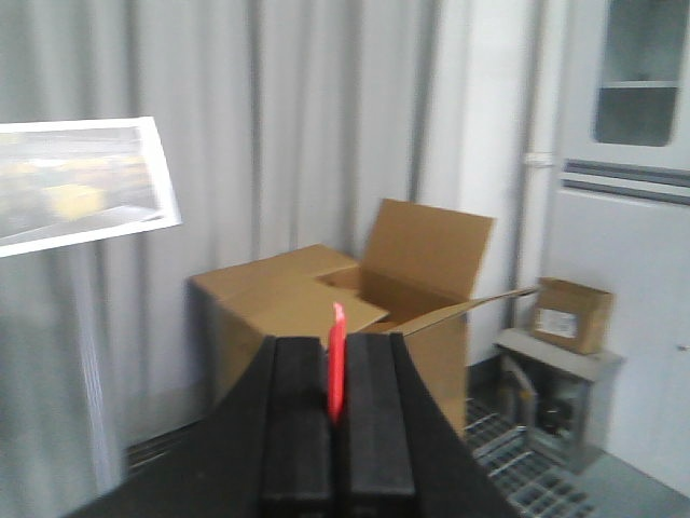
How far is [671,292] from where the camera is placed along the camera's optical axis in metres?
1.516

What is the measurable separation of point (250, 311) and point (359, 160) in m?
0.640

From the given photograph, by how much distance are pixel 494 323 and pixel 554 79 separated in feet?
2.950

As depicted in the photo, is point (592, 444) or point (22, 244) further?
point (592, 444)

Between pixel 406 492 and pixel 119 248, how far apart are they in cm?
141.4

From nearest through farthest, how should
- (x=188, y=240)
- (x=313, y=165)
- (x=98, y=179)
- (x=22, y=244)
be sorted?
(x=22, y=244) → (x=98, y=179) → (x=188, y=240) → (x=313, y=165)

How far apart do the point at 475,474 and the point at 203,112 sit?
4.809 ft

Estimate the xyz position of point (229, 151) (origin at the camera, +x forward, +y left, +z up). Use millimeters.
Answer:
(1516, 292, 240)

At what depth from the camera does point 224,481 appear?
0.067 meters

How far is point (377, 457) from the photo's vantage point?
0.072 meters

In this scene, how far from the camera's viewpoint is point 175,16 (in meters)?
1.333

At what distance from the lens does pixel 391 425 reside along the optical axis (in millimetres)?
79

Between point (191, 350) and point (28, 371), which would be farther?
point (191, 350)

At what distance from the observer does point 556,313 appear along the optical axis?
1694 millimetres

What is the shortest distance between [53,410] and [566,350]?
1459 millimetres

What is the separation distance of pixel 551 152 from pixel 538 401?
81.3 cm

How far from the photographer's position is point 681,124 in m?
1.433

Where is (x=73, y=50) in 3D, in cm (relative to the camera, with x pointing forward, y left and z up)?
(119.9, 57.5, 41.5)

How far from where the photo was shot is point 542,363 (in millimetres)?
1652

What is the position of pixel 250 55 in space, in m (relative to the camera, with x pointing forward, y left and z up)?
(1.483, 0.224, 0.501)

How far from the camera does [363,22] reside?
5.141 feet

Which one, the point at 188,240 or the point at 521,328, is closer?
the point at 188,240

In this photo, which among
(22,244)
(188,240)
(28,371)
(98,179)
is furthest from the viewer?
(188,240)
